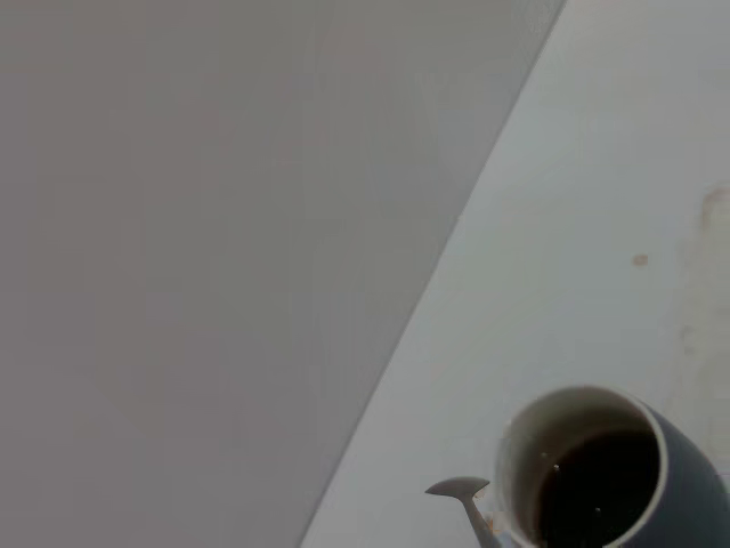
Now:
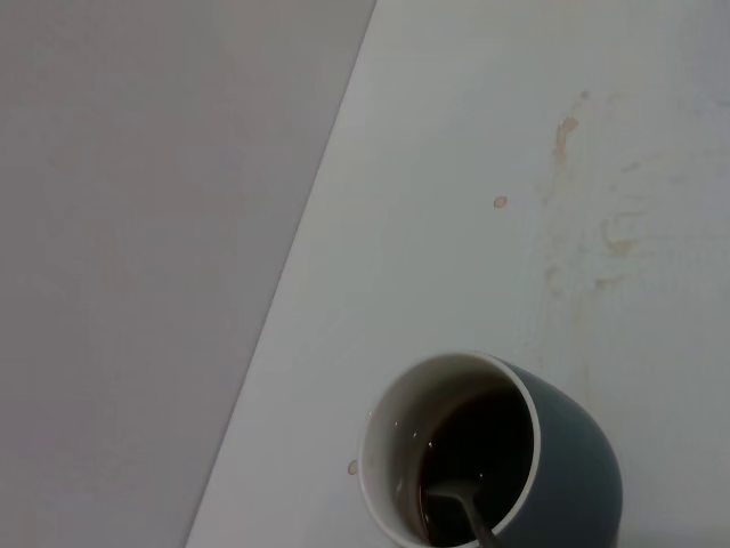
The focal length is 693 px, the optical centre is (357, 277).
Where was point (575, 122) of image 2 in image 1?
[722, 194]
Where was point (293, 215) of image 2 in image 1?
[433, 253]
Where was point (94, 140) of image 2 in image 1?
[281, 169]
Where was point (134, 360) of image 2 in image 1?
[285, 362]
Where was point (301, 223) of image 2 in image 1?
[440, 261]
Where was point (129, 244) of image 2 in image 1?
[295, 261]
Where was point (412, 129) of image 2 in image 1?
[556, 186]
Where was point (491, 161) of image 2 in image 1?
[633, 222]
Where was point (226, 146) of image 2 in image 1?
[384, 185]
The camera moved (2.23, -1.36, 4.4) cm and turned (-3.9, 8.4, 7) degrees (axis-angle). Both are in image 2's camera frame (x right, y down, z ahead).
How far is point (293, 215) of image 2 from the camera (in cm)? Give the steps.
In image 1: (433, 253)
Lens distortion: small
With the camera's turn undone = (433, 253) rotated by (3.9, -8.4, -7) degrees = (325, 203)
Disparity in x = 325 − 293 = 32 px
Pixels from centre = 325 − 357 = -32 px
Depth = (focal length × move right − pixels from centre × move ahead) ÷ disparity = (693 × 2.23 − (-32) × 4.4) ÷ 32 = (1545.39 − (-140.8)) ÷ 32 = 1686.19 ÷ 32 = 52.7 cm
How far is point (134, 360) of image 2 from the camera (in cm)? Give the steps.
In image 1: (285, 362)
Lens distortion: small
With the camera's turn undone = (285, 362) rotated by (3.9, -8.4, -7) degrees = (189, 331)
Disparity in x = 189 − 134 = 55 px
Pixels from centre = 189 − 357 = -168 px
Depth = (focal length × move right − pixels from centre × move ahead) ÷ disparity = (693 × 2.23 − (-168) × 4.4) ÷ 55 = (1545.39 − (-739.2)) ÷ 55 = 2284.59 ÷ 55 = 41.5 cm
